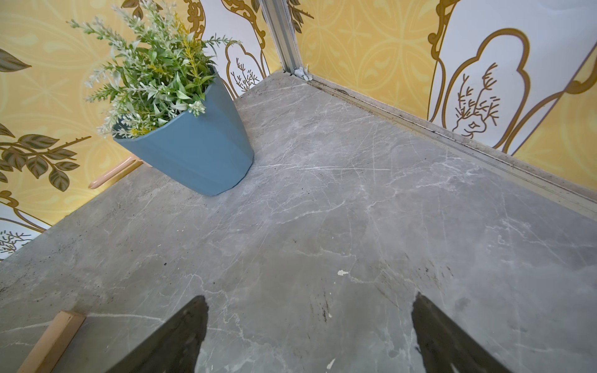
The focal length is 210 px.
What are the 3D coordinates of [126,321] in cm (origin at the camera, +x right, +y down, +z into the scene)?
(-21.0, 14.5, 24.5)

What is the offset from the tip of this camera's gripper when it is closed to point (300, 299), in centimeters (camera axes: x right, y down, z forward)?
(-0.5, 5.1, 11.0)

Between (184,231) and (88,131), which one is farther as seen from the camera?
(88,131)

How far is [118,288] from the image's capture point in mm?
275

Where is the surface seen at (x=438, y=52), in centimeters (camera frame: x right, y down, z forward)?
(17.6, -16.7, 27.7)

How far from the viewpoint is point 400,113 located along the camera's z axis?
0.371 m

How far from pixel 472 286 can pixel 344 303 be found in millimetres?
106

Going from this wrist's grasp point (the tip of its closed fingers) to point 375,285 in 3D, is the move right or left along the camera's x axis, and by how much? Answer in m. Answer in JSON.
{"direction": "right", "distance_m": 0.064}

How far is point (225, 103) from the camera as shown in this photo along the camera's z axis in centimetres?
25.7

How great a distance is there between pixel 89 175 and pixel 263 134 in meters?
0.390

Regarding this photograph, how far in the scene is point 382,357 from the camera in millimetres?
164

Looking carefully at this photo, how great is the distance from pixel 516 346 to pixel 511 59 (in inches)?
10.11

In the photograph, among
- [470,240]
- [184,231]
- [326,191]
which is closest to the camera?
[470,240]

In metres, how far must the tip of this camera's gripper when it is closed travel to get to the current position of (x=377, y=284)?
0.123

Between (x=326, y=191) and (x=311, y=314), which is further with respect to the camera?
(x=326, y=191)

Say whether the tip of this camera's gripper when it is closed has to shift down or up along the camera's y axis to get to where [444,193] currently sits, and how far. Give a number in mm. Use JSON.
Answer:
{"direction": "up", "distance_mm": 45}

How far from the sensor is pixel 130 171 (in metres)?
0.464

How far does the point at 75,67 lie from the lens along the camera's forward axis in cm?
34.9

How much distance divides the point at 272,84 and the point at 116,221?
1.274ft

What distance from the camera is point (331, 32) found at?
1.317 ft

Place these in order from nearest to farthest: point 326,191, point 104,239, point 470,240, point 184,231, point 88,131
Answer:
point 470,240, point 326,191, point 184,231, point 104,239, point 88,131

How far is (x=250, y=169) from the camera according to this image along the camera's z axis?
0.335 metres

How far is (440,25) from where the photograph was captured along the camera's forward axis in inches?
10.21

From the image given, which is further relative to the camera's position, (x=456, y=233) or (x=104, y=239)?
(x=104, y=239)

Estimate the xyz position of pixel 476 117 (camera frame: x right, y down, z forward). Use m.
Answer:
(0.229, -0.088, 0.280)

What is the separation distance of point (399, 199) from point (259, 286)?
7.00 inches

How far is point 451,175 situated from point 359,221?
113 millimetres
